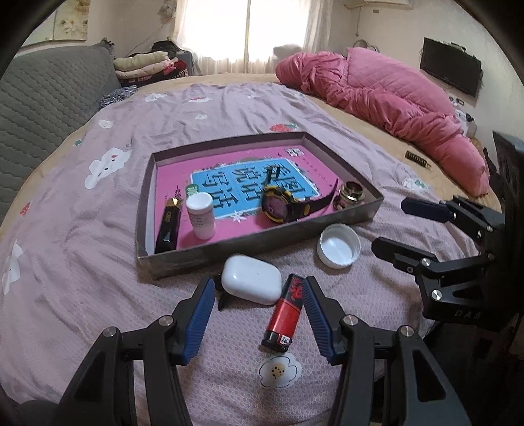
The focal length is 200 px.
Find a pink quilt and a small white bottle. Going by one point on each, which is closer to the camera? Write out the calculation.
Pink quilt: at (386, 95), depth: about 55.6 cm
Small white bottle: at (200, 215), depth: about 18.4 cm
Comparison: 18.4 < 55.6
Closer: small white bottle
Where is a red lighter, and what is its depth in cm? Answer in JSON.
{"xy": [287, 313], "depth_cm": 16.3}
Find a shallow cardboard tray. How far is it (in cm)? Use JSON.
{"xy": [229, 244], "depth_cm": 18.2}
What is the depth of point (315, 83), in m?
0.75
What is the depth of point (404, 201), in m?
0.17
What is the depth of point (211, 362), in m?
0.14
